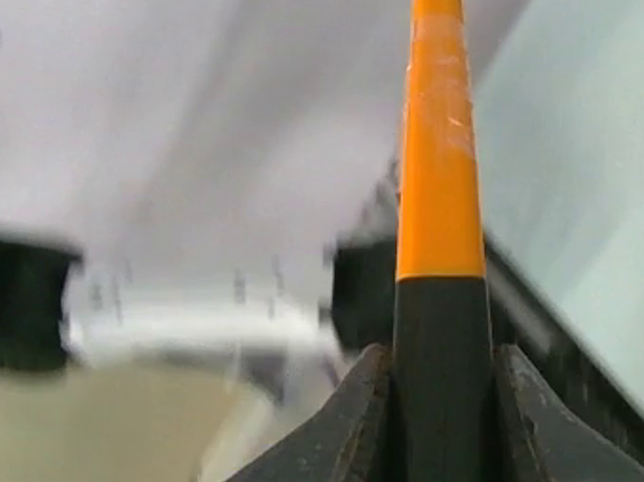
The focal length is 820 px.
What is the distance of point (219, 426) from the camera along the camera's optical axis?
1036 millimetres

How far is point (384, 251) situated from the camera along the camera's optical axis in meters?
0.573

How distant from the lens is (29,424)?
3.136ft

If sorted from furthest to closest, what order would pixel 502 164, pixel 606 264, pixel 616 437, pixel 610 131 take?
pixel 502 164 → pixel 610 131 → pixel 606 264 → pixel 616 437

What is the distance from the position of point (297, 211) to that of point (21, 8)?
328 mm

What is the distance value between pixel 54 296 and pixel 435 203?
20.40 inches

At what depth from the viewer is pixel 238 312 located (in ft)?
1.897

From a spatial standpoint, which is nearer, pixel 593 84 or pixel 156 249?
pixel 593 84

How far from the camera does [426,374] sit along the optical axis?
0.118m

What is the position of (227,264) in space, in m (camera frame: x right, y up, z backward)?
(-0.100, -0.027, -0.926)

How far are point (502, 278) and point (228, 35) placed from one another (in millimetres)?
355

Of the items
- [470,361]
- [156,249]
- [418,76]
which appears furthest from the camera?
[156,249]

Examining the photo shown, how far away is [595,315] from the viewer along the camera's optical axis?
561 mm

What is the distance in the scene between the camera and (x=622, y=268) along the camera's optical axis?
0.553m

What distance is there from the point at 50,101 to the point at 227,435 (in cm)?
46.3

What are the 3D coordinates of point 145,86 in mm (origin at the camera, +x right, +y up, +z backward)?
(-163, 146, -810)

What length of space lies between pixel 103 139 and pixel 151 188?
68mm

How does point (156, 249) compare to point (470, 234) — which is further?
point (156, 249)

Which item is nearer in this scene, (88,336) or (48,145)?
(88,336)

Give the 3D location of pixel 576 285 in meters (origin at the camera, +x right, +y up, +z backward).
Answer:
(0.190, -0.033, -0.590)

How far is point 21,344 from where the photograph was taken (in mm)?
601

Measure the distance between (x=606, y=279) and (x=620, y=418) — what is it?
4.02 inches

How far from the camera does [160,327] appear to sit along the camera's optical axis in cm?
59.4
